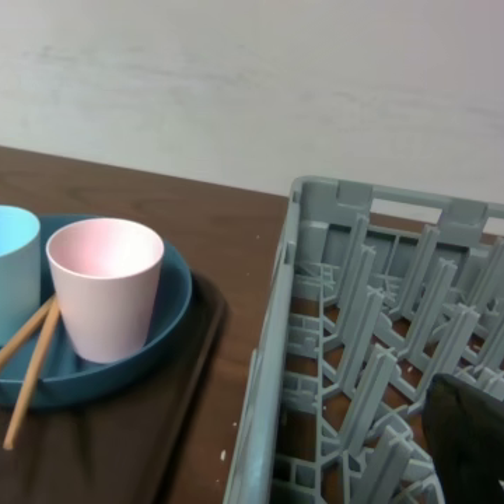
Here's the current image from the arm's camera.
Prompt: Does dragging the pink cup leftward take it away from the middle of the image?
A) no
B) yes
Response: B

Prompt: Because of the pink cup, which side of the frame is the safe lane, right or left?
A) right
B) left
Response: A

